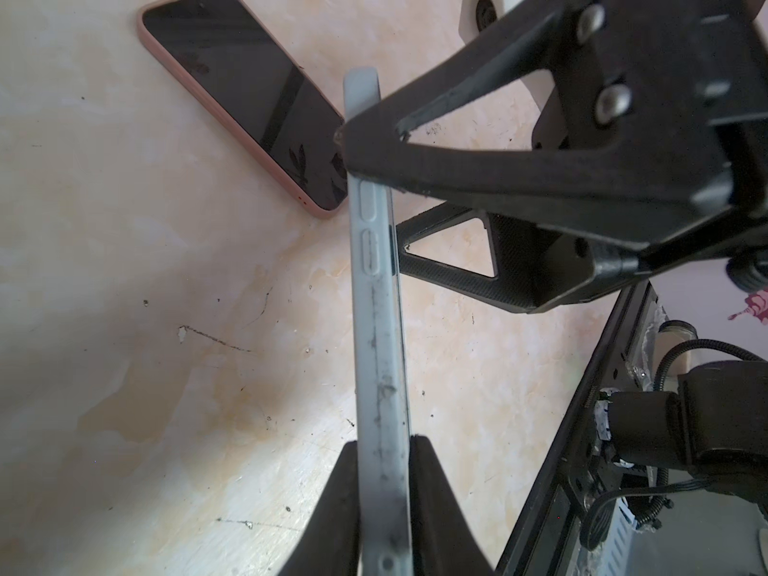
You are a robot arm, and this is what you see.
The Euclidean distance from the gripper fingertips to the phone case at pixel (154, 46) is 0.232 meters.
